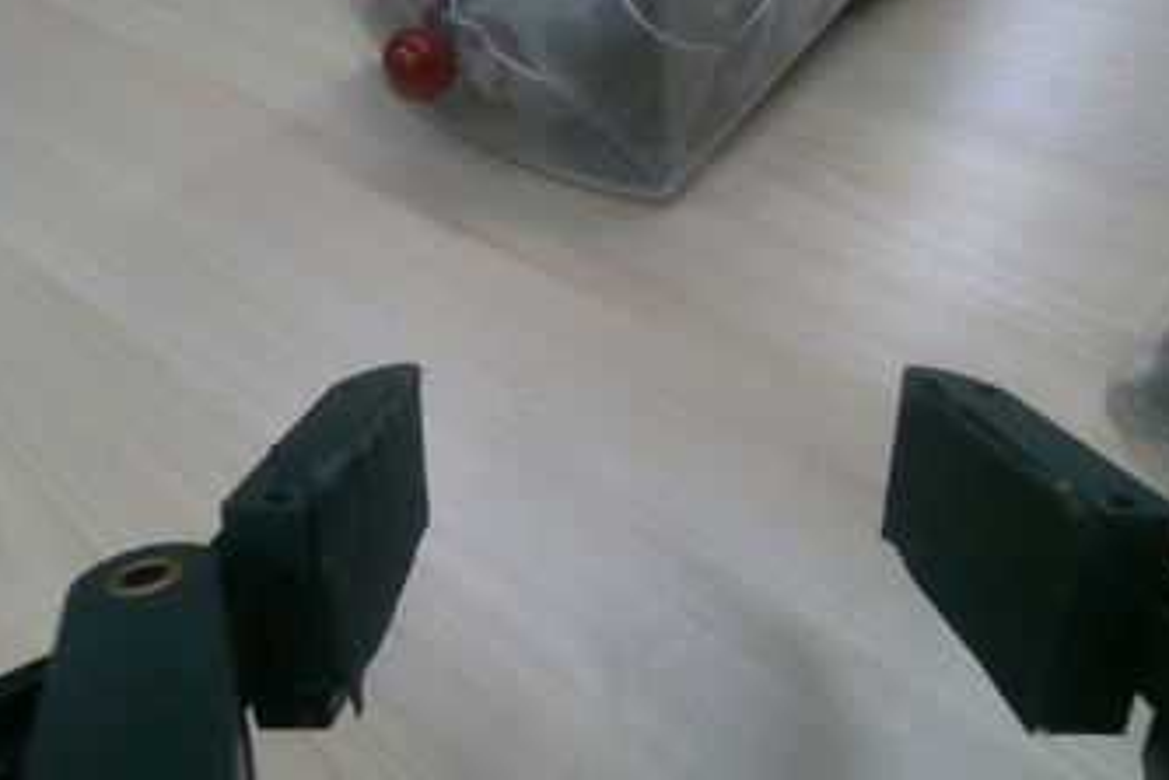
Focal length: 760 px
Operator: Estimate how far from the lens the small red knob at [421, 61] is. I need it in inches.
Robot: 7.0
Operator: Ignore everything else; how wide is the small red knob at [421, 61]? I need it in inches.
Robot: 0.7
